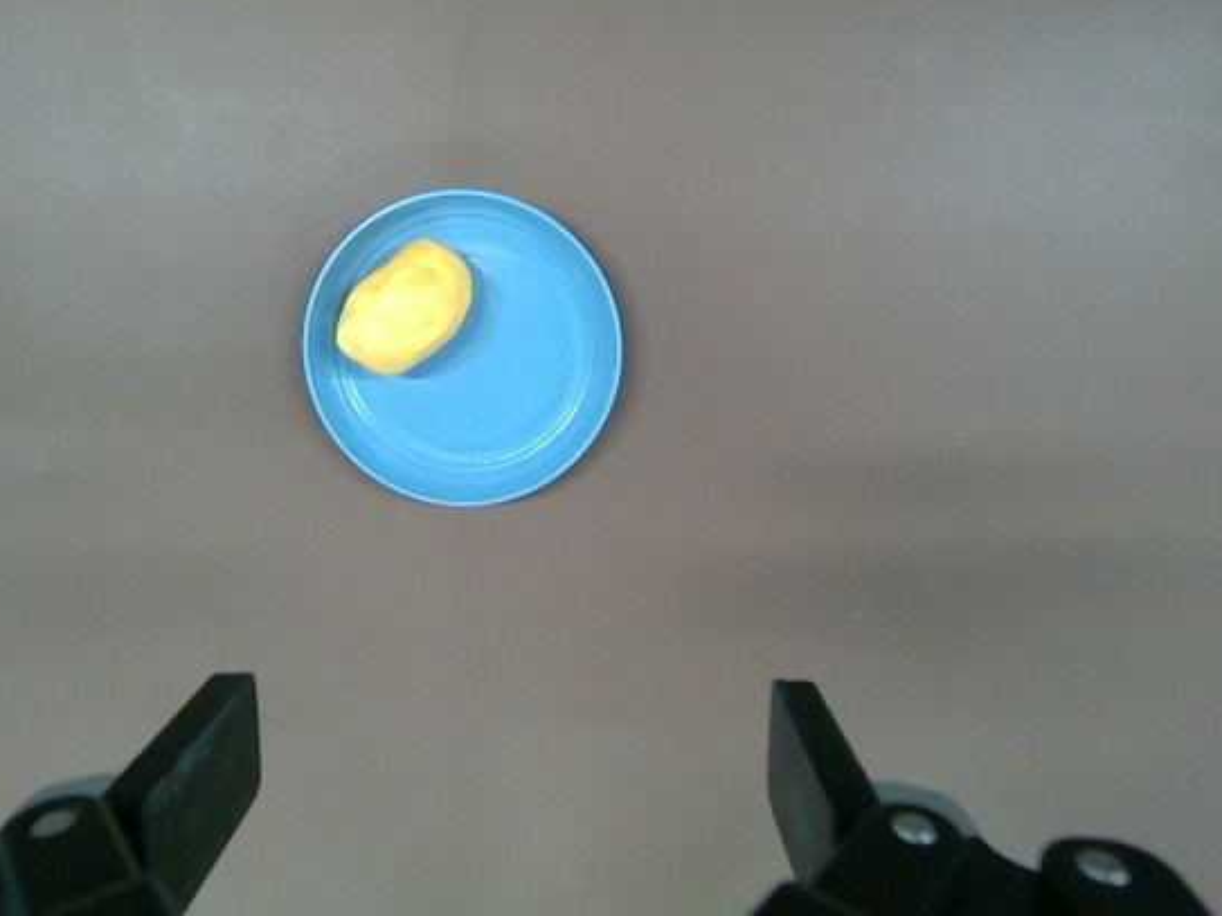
- Of the blue plate at (500,410) and the potato at (406,309), which is physically wider?
(A) the blue plate
(B) the potato
- A
- Camera stays still; the potato at (406,309) moves. Right or left to be horizontally centred?
(A) right
(B) left
- A
